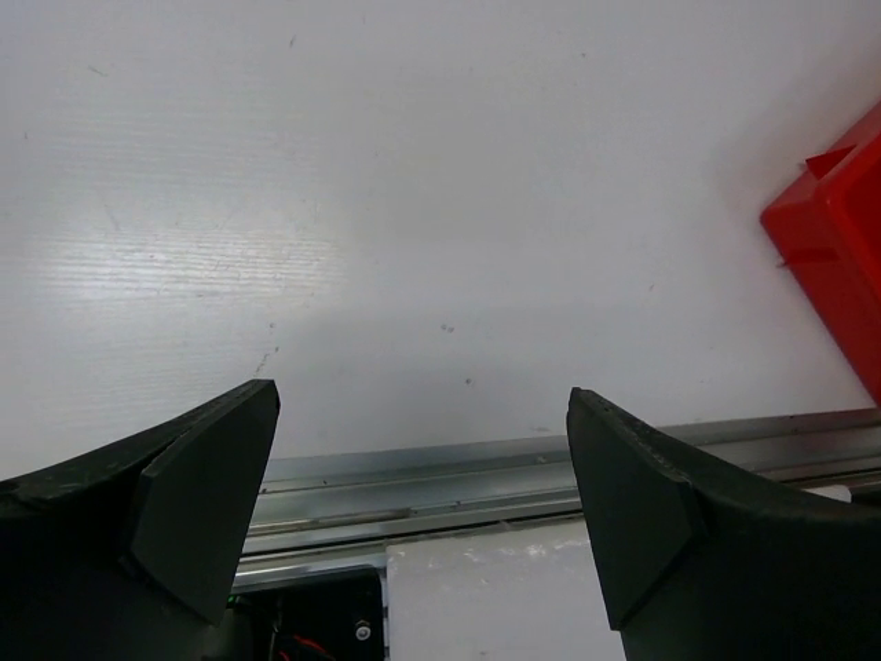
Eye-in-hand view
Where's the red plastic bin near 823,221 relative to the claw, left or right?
right
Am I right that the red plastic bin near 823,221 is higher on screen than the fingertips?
yes
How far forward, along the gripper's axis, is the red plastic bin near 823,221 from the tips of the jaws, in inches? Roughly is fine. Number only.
8
